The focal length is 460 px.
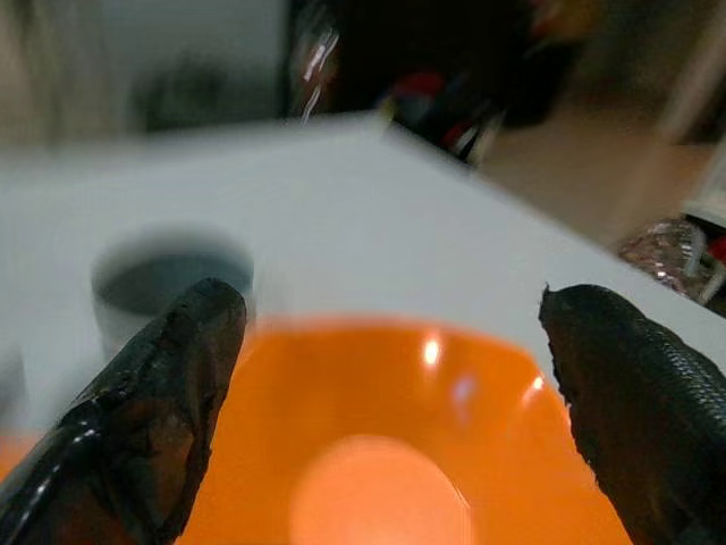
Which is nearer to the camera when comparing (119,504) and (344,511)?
(119,504)

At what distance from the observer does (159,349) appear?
6.9 cm

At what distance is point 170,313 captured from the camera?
0.257 ft

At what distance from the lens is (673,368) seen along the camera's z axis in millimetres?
66

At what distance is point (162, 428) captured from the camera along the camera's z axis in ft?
0.21

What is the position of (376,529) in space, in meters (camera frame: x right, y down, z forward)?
(0.007, 0.122, 0.215)

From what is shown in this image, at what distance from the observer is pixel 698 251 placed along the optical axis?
51.90 inches

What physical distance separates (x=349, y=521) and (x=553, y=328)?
167 mm

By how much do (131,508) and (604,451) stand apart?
0.07 m

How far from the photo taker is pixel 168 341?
72 mm

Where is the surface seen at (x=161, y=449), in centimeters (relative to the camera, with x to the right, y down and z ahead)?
(-2.8, 2.5, 6.4)

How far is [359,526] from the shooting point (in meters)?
0.22

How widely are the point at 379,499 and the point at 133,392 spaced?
0.641ft

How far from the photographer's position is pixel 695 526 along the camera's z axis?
0.06 m

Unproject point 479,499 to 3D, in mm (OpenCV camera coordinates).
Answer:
(58, 113, 225)

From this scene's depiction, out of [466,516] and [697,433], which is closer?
[697,433]

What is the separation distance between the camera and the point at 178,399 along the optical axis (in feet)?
0.22

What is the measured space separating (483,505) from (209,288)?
0.19m

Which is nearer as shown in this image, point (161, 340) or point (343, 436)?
point (161, 340)
